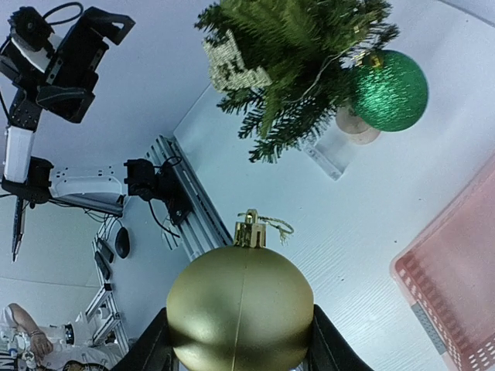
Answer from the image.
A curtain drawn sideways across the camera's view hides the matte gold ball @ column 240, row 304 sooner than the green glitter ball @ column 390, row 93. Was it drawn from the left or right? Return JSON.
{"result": "left"}
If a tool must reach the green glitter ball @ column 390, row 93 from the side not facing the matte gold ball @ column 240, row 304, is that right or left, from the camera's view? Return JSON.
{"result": "right"}
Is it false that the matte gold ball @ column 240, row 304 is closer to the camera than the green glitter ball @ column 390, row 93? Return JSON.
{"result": "no"}
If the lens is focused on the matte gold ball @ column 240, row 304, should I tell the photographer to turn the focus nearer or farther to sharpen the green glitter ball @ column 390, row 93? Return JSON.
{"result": "farther"}
